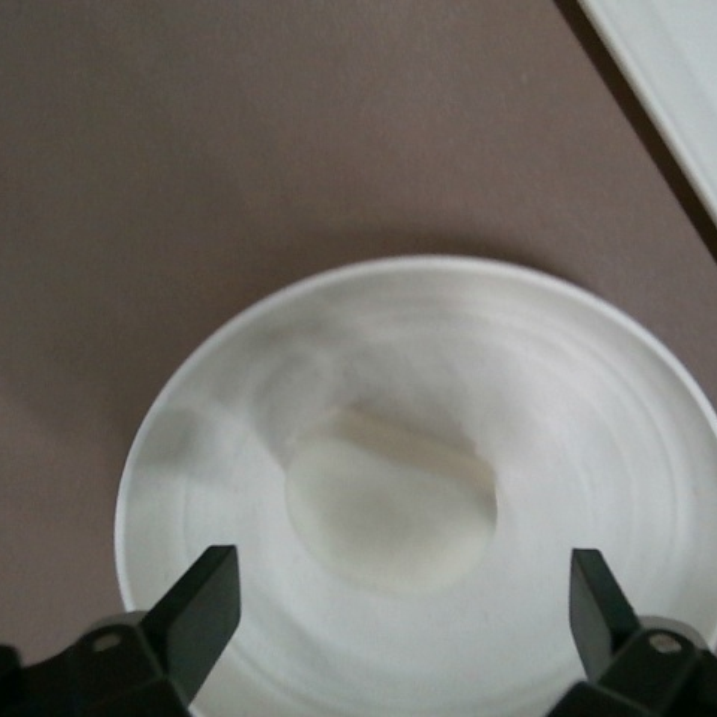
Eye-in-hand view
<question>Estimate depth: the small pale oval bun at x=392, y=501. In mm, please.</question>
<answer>Somewhere near 195 mm.</answer>
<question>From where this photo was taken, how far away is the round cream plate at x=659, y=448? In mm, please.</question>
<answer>Around 190 mm.</answer>
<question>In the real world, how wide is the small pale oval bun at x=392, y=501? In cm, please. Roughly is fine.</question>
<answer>I'd estimate 7 cm.</answer>
